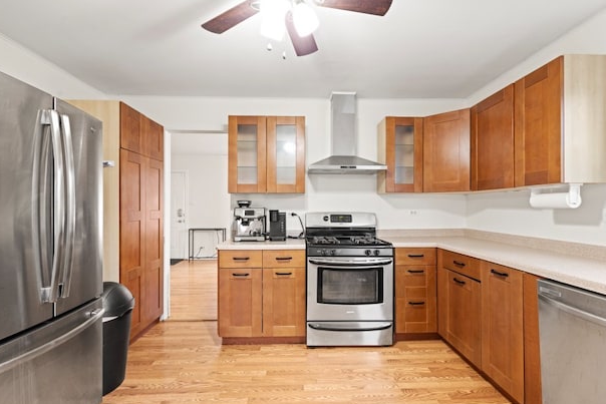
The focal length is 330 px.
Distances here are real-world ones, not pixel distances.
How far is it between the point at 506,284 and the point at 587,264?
43 cm

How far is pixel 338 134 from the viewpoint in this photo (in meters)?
3.50

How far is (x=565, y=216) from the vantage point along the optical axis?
91.0 inches

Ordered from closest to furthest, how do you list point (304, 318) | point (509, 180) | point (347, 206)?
point (509, 180) → point (304, 318) → point (347, 206)

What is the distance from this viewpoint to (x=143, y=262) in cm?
307

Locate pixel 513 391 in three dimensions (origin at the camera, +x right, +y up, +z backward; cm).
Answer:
(126, -114, -195)

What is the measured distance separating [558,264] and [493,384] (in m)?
0.97

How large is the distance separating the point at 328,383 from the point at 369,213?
183cm

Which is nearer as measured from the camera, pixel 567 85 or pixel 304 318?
pixel 567 85

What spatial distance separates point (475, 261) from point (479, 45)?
1617 mm

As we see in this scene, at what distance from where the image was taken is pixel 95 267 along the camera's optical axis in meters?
1.88

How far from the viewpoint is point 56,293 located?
4.95 feet

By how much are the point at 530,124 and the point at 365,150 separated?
1.72m

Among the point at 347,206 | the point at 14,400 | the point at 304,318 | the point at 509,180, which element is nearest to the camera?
the point at 14,400

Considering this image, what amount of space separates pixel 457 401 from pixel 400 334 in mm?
932

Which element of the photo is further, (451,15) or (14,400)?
(451,15)

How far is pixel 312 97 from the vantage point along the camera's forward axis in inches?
144

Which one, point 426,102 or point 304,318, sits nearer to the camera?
point 304,318

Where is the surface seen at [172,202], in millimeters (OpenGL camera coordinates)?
(-2881, -2, -7361)

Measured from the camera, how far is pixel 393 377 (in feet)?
7.76

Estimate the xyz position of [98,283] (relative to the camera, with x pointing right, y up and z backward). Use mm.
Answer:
(-1172, -467, -1921)

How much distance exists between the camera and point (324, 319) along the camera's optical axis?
114 inches

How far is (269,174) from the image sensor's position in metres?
3.33
